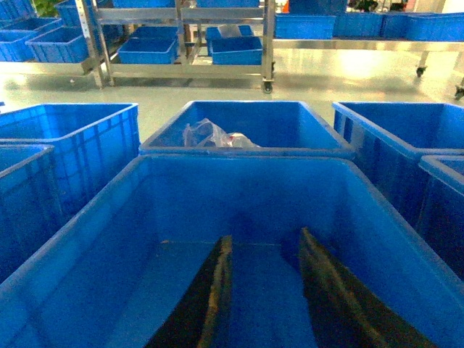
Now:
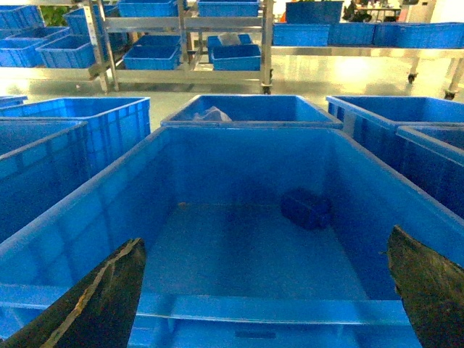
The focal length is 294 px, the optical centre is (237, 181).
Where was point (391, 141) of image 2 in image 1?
[411, 172]
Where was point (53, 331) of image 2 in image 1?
out of view
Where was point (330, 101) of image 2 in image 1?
[336, 108]
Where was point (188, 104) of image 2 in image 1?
[179, 114]
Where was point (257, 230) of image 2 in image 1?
[250, 282]
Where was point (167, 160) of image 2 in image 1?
[145, 197]
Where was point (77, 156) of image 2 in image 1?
[41, 189]
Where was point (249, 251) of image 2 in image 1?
[241, 317]
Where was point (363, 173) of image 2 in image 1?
[384, 236]
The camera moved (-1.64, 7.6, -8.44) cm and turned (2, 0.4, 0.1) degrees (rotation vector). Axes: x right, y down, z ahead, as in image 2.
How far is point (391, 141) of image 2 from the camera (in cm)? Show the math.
Match in image 1: (411, 172)
Lens distortion: small
With the camera's turn undone = (411, 172) rotated by (-2, -0.4, -0.1) degrees = (408, 182)
Disparity in y = 182 − 141 = 41 px
Pixels from centre = 182 − 181 = 1 px
Depth = (focal length × move down − pixels from centre × move ahead) / disparity = (294 × 7.6 − 1 × (-8.44)) / 41 = (2234.4 − (-8.44)) / 41 = 2242.84 / 41 = 54.7 cm
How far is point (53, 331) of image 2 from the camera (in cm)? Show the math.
Match in image 1: out of view, so can't triangulate
Depth by eye ≈ 6.2 cm
